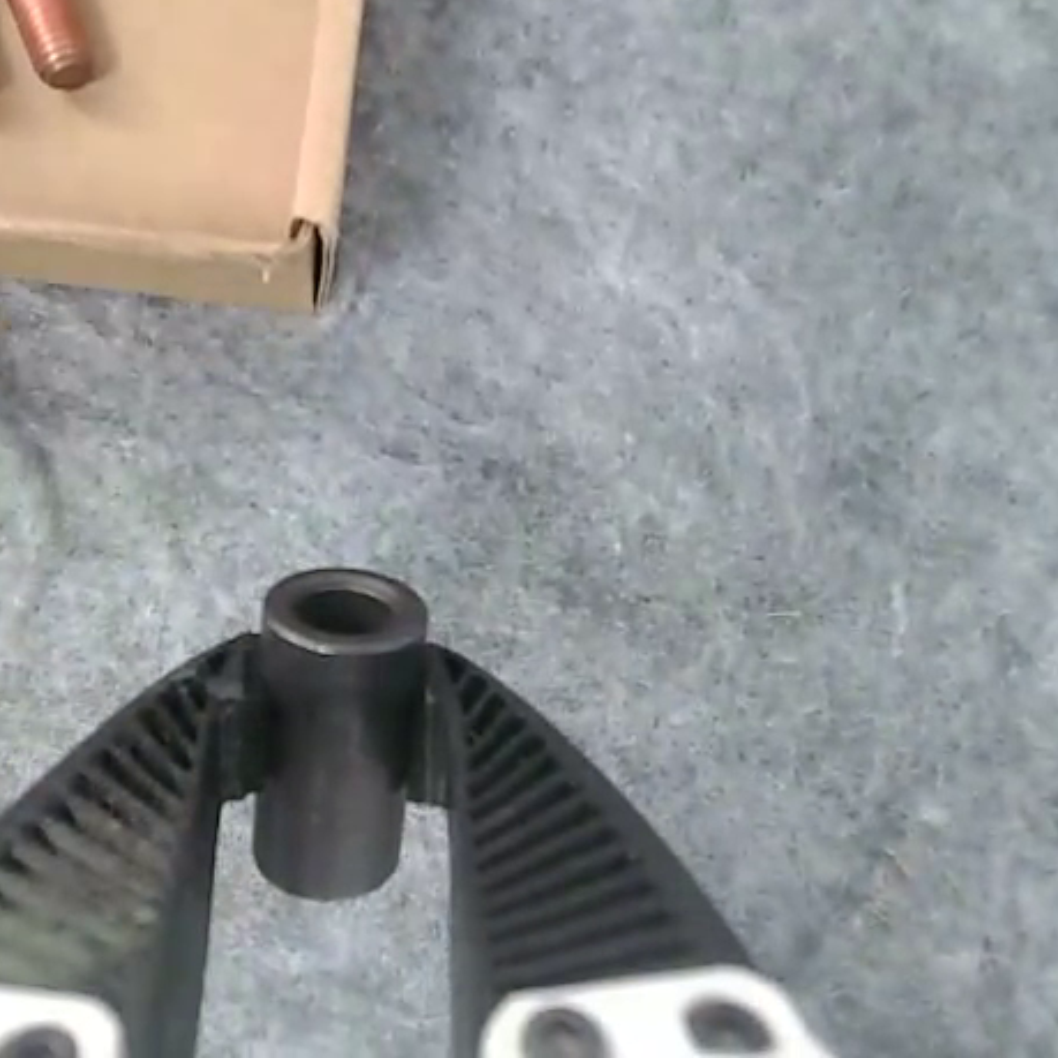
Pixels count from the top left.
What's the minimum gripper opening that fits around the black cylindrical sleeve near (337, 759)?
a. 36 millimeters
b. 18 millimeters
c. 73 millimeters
b
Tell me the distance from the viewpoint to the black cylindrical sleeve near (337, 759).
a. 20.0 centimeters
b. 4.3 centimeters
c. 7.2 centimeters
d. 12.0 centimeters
d
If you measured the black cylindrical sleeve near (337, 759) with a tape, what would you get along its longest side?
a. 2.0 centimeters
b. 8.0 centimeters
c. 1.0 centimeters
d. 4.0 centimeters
d
